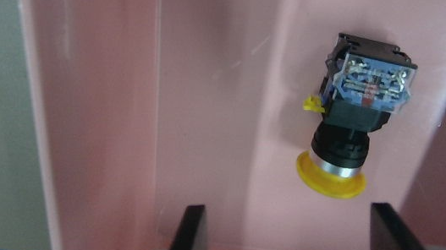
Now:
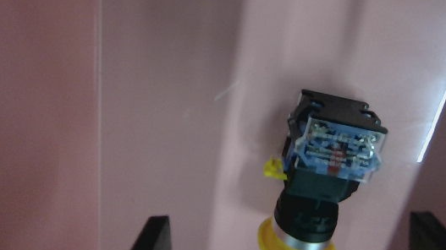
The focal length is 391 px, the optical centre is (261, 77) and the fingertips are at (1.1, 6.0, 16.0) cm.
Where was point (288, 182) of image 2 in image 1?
[325, 114]
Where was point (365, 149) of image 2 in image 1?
[396, 83]
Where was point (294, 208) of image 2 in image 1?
[330, 137]
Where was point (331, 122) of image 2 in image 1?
[366, 57]
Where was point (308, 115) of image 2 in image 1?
[346, 53]
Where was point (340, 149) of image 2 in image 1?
[374, 83]
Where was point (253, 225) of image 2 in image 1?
[291, 157]
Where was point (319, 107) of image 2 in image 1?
[355, 46]
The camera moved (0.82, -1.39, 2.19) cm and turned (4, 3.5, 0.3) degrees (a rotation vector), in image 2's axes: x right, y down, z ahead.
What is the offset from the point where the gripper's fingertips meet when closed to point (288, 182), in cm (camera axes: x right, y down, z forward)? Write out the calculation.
In image 1: (325, 114)
Lens distortion: small
With the camera's turn undone = (325, 114) rotated by (-4, -3.5, -0.3) degrees = (301, 141)
Parallax in y = 141 - 182 = -41 px
Pixels from centre = 141 - 77 = 64 px
Depth = (focal length * move down - pixels from centre * move ahead) / parallax = (391 * (-1.39) - 64 * 2.19) / (-41) = (-543.49 - 140.16) / (-41) = -683.65 / (-41) = 16.7 cm
Right of the camera = (x - centre x) * depth / focal length = (288 - 261) * 16.7 / 391 = 1.2 cm
Down from the camera = (y - centre y) * depth / focal length = (182 - 77) * 16.7 / 391 = 4.5 cm
Offset = (right, down, depth) - fingertips = (1.2, 4.5, 16.7) - (1.1, 6.0, 16.0) = (0.1, -1.5, 0.7) cm
Between the fingers? maybe
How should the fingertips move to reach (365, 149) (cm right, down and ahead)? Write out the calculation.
In image 1: (396, 83)
Lens distortion: small
With the camera's turn undone = (396, 83) rotated by (-4, -3.5, -0.3) degrees = (370, 109)
Parallax in y = 109 - 149 = -40 px
Pixels from centre = 109 - 77 = 32 px
Depth = (focal length * move down - pixels from centre * move ahead) / parallax = (391 * (-1.39) - 32 * 2.19) / (-40) = (-543.49 - 70.08) / (-40) = -613.57 / (-40) = 15.3 cm
Right of the camera = (x - centre x) * depth / focal length = (365 - 261) * 15.3 / 391 = 4.1 cm
Down from the camera = (y - centre y) * depth / focal length = (149 - 77) * 15.3 / 391 = 2.8 cm
Offset = (right, down, depth) - fingertips = (4.1, 2.8, 15.3) - (1.1, 6.0, 16.0) = (3.0, -3.2, -0.7) cm
Between the fingers? no
